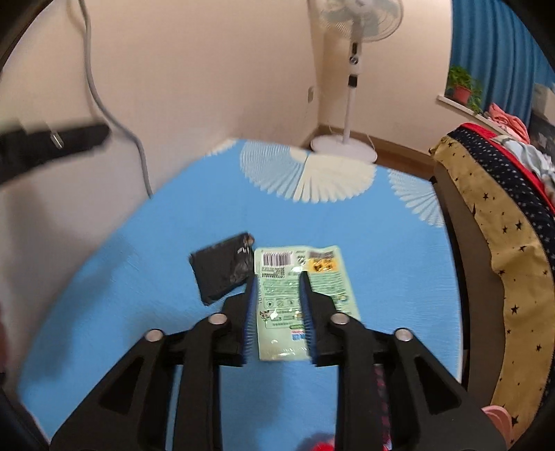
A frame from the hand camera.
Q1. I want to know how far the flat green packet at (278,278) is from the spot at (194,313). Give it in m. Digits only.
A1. 0.091

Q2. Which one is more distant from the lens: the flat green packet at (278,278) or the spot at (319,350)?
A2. flat green packet at (278,278)

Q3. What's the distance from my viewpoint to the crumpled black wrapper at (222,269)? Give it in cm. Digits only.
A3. 21.8

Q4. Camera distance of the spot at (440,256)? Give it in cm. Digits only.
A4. 21.8

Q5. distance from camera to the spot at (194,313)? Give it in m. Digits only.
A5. 0.185

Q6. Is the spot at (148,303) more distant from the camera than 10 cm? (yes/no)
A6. Yes

